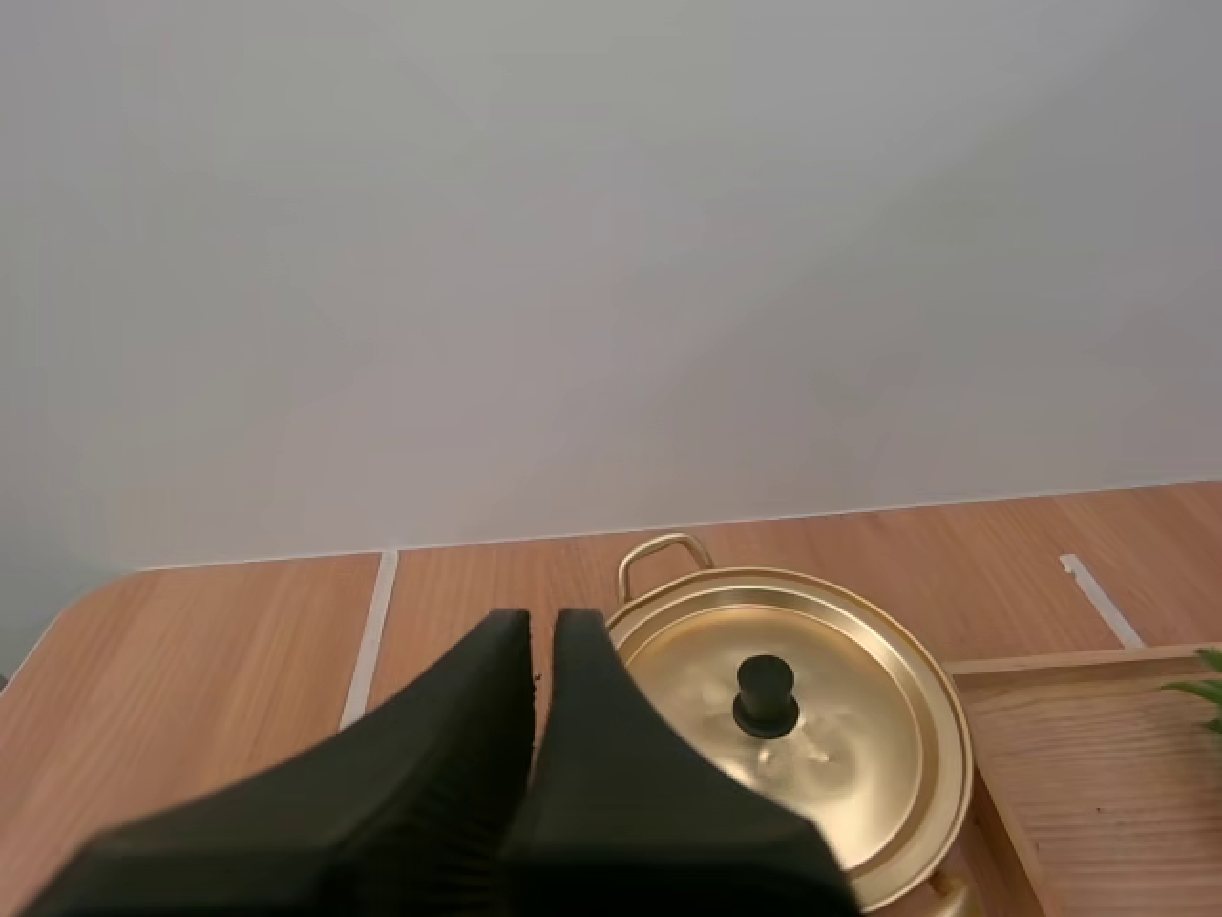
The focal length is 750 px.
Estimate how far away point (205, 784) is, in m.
0.382
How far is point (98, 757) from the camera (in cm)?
39.8
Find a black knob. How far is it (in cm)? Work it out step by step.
Location: (766, 707)
Opposite edges: (766, 656), (766, 738)
Apparent size = 738 − 656 = 82 px
True size ≈ 3.3 cm
Depth = focal length × true size ÷ apparent size = 750 × 3.3 ÷ 82 = 30.2 cm
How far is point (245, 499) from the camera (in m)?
0.482
